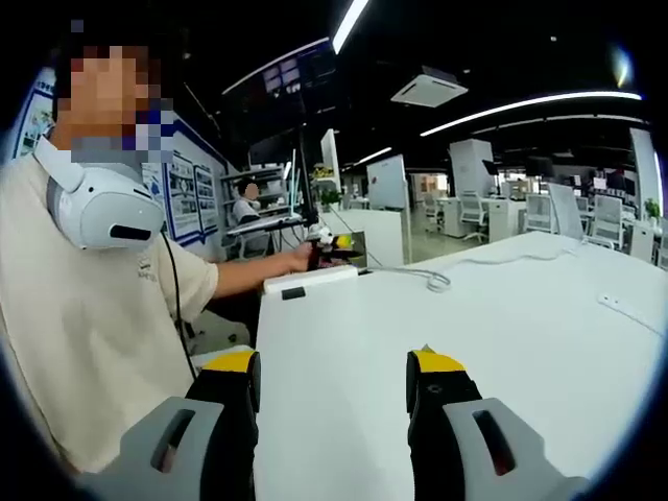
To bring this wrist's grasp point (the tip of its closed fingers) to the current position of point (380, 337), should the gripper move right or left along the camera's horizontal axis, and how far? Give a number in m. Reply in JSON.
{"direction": "right", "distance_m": 0.052}

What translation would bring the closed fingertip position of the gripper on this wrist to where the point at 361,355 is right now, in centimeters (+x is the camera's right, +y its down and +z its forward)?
(2.3, 6.8, 12.0)

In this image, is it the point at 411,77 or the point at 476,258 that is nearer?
the point at 476,258

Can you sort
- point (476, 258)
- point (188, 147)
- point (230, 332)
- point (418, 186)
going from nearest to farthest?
point (476, 258) → point (230, 332) → point (188, 147) → point (418, 186)

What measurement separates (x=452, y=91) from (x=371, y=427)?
11.932 ft

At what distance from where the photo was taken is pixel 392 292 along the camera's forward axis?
1.346 feet

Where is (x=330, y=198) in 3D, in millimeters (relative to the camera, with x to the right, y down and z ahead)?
(-42, -797, 3122)

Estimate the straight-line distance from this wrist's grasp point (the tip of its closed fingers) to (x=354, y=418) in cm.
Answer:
9.7

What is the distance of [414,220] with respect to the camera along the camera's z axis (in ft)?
16.59

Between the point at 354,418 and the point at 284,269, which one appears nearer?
the point at 354,418

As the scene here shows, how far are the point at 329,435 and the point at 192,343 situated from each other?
179.6 cm

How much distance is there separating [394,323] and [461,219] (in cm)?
384.4

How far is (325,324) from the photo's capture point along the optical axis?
329mm

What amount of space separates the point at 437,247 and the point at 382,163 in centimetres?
173.9

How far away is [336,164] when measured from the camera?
3.20 meters

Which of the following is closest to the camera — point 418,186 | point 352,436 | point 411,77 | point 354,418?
point 352,436

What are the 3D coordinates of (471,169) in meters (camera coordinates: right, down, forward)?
(3.851, -2.357, 4.952)

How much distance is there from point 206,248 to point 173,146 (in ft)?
5.18

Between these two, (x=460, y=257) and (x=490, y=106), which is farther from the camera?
(x=490, y=106)

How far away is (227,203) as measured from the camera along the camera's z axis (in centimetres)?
429.6

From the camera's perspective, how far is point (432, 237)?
4.03 metres

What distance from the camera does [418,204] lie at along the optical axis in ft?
16.99

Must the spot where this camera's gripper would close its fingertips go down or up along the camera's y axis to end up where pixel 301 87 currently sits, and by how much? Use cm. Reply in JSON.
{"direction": "up", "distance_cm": 68.0}

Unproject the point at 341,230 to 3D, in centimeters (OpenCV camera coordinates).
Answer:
(8.0, -22.4, 206.5)

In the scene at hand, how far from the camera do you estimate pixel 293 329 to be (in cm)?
32.2

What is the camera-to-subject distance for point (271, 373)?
8.88 inches

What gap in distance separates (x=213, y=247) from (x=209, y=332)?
6.755 feet
